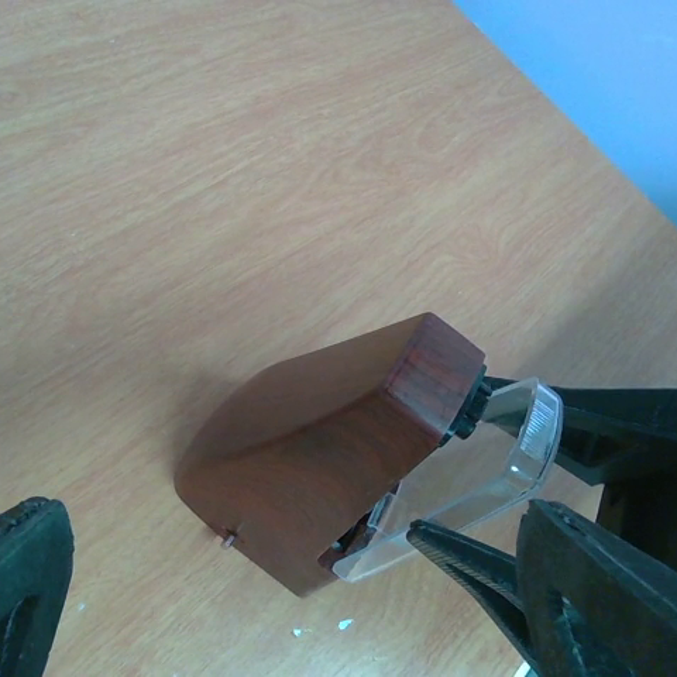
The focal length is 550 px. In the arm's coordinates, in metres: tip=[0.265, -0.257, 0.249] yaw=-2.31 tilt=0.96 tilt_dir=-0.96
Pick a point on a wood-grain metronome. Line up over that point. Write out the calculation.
Wood-grain metronome: pixel (296, 457)
Going straight down, the gripper lands at: (160, 588)
Error right in the image: about 0.035 m
Error up in the image: about 0.042 m
Image right, in the arm's axes = (cos(yaw), sin(yaw)) = (cos(-2.31), sin(-2.31)) = (-0.674, -0.739)
Image up, in the arm's axes = (-sin(yaw), cos(yaw)) = (0.739, -0.674)
Move = error right * image right + error up * image up = 0.035 * (-0.674, -0.739) + 0.042 * (0.739, -0.674) = (0.007, -0.054) m
Goal = tip + move = (0.265, -0.257) + (0.007, -0.054) = (0.272, -0.311) m
Length of the move = sqrt(0.007^2 + (-0.054)^2) = 0.054 m
Lined up already (within 0.02 m)? 0.054 >= 0.02, so no
